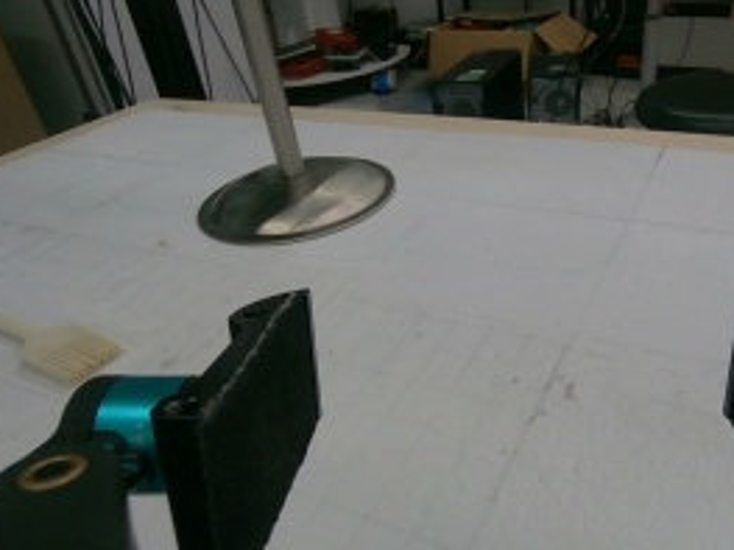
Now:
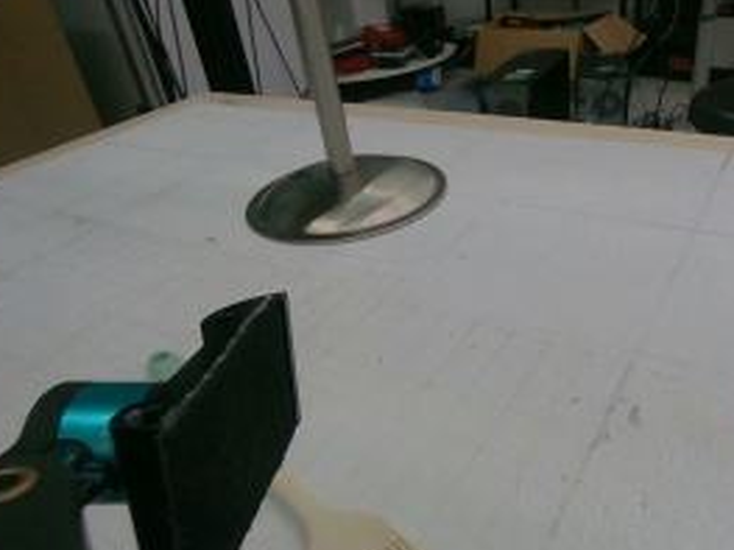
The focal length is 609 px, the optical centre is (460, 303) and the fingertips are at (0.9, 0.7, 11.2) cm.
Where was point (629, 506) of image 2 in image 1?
[562, 473]
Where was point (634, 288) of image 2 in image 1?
[572, 276]
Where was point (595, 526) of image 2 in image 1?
[531, 492]
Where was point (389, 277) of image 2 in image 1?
[339, 274]
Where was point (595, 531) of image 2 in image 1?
[531, 497]
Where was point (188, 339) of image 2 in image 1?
[144, 340]
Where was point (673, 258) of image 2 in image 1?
[609, 246]
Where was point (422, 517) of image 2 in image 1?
[372, 493]
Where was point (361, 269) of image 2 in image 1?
[312, 267]
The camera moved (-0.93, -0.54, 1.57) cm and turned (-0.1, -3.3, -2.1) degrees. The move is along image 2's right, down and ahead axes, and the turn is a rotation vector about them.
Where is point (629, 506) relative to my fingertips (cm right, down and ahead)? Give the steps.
In image 1: (562, 473)
Lens distortion: small
Without the rotation = (562, 473) rotated by (0.1, 3.3, 2.1) degrees = (592, 478)
Shift in x = 592 - 629 = -37 px
Pixels from centre = 592 - 460 = 132 px
Depth = (focal length * move right - pixels from centre * move ahead) / shift = (609 * (-0.93) - 132 * 1.57) / (-37) = (-566.37 - 207.24) / (-37) = -773.61 / (-37) = 20.9 cm
Right of the camera = (x - centre x) * depth / focal length = (629 - 460) * 20.9 / 609 = 5.8 cm
Down from the camera = (y - centre y) * depth / focal length = (506 - 303) * 20.9 / 609 = 7.0 cm
From the fingertips = (right, down, depth) - fingertips = (5.8, 7.0, 20.9) - (0.9, 0.7, 11.2) = (4.9, 6.3, 9.7) cm
Between the fingers? no
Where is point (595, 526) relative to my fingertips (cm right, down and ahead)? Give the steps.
In image 1: (531, 492)
Lens distortion: small
Without the rotation = (531, 492) rotated by (0.1, 3.3, 2.1) degrees = (560, 496)
Shift in x = 560 - 595 = -35 px
Pixels from centre = 560 - 460 = 100 px
Depth = (focal length * move right - pixels from centre * move ahead) / shift = (609 * (-0.93) - 100 * 1.57) / (-35) = (-566.37 - 157) / (-35) = -723.37 / (-35) = 20.7 cm
Right of the camera = (x - centre x) * depth / focal length = (595 - 460) * 20.7 / 609 = 4.6 cm
Down from the camera = (y - centre y) * depth / focal length = (526 - 303) * 20.7 / 609 = 7.6 cm
From the fingertips = (right, down, depth) - fingertips = (4.6, 7.6, 20.7) - (0.9, 0.7, 11.2) = (3.7, 6.9, 9.5) cm
Between the fingers? no
